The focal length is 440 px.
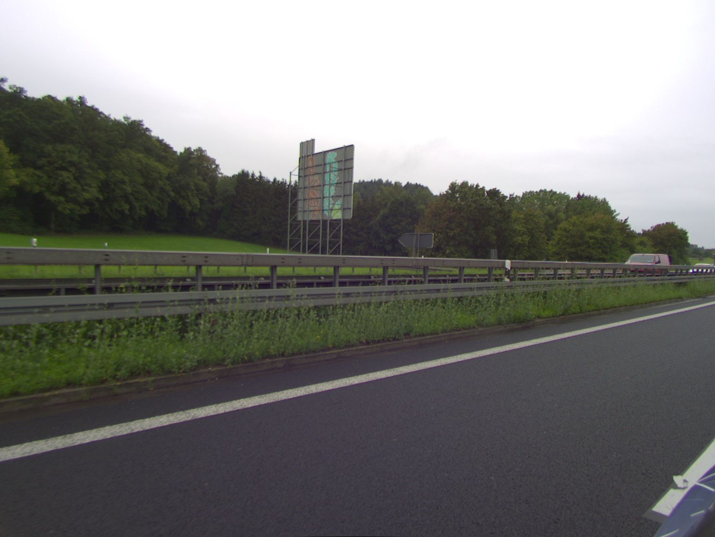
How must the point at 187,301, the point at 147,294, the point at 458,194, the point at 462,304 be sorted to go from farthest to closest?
1. the point at 458,194
2. the point at 462,304
3. the point at 187,301
4. the point at 147,294

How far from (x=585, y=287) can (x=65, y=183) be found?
292ft

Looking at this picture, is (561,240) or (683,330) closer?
(683,330)

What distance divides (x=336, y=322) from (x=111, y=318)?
139 inches

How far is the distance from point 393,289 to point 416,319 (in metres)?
0.73

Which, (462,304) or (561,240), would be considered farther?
(561,240)

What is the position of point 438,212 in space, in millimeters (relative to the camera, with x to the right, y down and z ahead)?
(8989, -6006, 49322)

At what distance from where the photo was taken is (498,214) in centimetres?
4994

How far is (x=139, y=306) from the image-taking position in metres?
5.73

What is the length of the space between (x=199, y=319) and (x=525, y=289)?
8.84m

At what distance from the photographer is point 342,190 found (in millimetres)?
25989

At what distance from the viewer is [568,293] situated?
13125 mm

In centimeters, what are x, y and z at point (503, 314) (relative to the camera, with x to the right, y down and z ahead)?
(343, 103, 1047)

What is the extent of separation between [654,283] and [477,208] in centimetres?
3643

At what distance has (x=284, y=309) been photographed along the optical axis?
7.06 meters

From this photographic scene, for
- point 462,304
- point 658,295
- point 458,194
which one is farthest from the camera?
point 458,194

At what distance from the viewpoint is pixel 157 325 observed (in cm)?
607

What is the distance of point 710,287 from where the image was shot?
24.6 meters

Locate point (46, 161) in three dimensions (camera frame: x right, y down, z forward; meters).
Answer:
(-54.96, -18.19, 77.63)

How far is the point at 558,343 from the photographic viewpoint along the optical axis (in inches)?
336

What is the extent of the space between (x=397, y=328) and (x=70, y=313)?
5.16m

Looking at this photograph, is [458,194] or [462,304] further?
[458,194]

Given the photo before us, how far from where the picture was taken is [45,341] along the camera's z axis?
5108 millimetres
